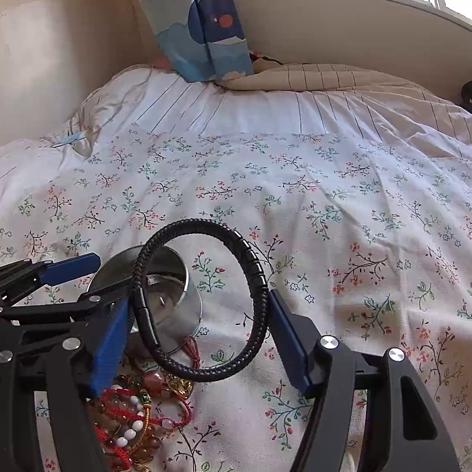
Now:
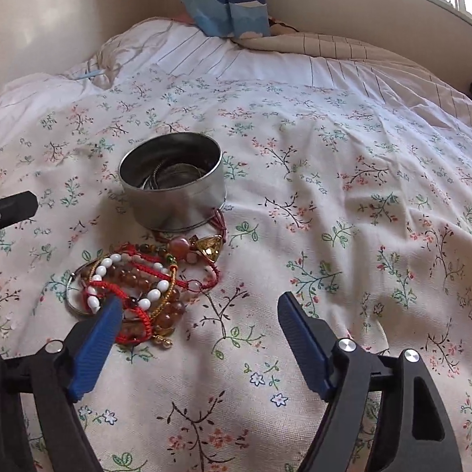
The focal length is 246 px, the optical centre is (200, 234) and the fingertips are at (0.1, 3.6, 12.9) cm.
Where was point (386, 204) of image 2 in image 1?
[381, 313]
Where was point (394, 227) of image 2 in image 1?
[387, 340]
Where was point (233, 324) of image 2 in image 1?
[204, 460]
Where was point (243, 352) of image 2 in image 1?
out of view
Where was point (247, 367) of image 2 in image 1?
out of view
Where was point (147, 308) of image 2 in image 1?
[124, 445]
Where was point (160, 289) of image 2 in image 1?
[136, 429]
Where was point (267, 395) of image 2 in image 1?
out of view
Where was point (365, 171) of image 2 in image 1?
[360, 266]
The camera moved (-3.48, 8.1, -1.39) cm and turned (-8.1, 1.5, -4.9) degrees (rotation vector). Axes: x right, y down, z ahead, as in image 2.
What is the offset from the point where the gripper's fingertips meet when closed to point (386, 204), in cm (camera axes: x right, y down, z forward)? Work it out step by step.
In image 1: (381, 313)
Lens distortion: too large to triangulate
Estimated depth: about 17.8 cm
Right of the camera: about 17.3 cm
Down from the camera: about -2.8 cm
Offset = (right, down, depth) - fingertips = (17.3, -2.8, 17.8) - (0.1, 3.6, 12.9) = (17.2, -6.4, 4.9) cm
Between the fingers? no
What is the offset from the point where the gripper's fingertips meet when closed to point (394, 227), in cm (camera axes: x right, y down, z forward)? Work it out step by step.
In image 1: (387, 340)
Lens distortion: too large to triangulate
Estimated depth: about 16.4 cm
Right of the camera: about 16.9 cm
Down from the camera: about -0.7 cm
Offset = (right, down, depth) - fingertips = (16.9, -0.7, 16.4) - (0.1, 3.6, 12.9) = (16.8, -4.3, 3.5) cm
Between the fingers? no
